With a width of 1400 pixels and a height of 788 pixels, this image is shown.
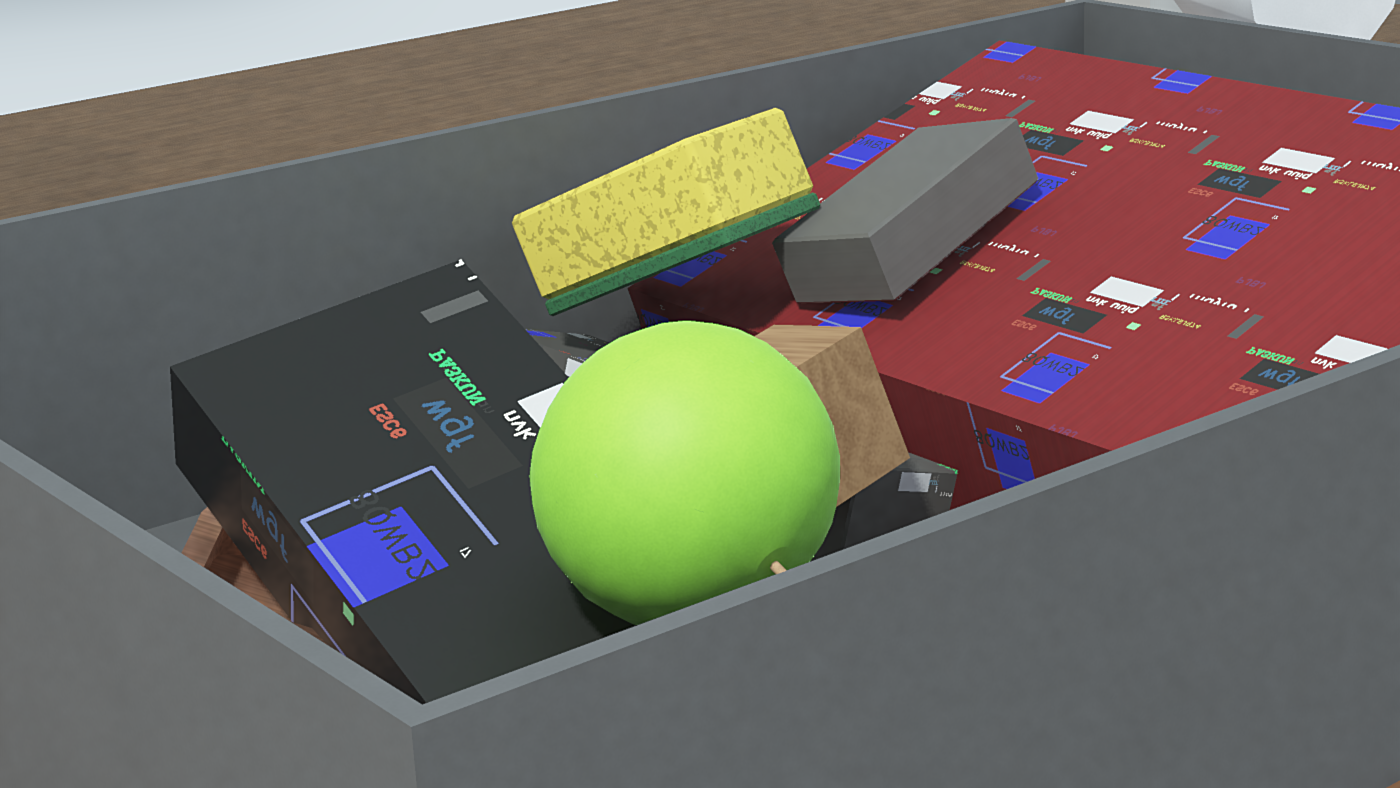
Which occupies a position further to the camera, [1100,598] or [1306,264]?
[1306,264]

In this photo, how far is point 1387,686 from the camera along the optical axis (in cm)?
60.2

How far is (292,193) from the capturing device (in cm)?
81.8

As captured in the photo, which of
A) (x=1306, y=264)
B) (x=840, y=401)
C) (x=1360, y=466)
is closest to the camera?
(x=1360, y=466)

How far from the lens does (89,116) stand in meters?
5.236

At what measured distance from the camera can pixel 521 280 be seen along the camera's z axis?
2.915 feet

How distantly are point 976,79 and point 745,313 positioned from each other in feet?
0.570

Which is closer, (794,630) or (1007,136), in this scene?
(794,630)

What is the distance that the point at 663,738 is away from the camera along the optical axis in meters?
0.447

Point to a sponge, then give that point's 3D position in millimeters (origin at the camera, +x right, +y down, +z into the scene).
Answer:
(665,210), at (-12, -61, 782)

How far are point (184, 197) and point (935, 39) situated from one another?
35.0 cm

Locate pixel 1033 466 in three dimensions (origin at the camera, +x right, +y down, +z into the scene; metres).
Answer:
(0.104, 0.023, 0.726)

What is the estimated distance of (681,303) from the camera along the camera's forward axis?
0.847m

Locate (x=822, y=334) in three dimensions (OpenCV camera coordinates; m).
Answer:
(0.036, -0.017, 0.685)

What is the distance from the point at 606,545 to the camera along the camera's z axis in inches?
21.33

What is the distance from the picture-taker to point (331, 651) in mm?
440

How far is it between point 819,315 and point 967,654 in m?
0.324

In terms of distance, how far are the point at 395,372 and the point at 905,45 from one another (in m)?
0.408
